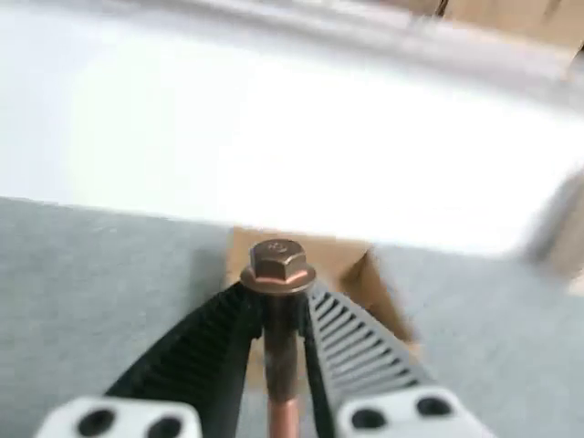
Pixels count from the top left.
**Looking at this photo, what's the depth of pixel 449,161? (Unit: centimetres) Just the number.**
53.5

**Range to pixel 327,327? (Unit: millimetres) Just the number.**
101

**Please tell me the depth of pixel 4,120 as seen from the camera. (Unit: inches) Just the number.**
16.9

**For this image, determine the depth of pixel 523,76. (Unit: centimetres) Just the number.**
49.4

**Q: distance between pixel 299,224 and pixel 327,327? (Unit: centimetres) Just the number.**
44.5

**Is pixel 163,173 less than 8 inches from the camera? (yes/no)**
No

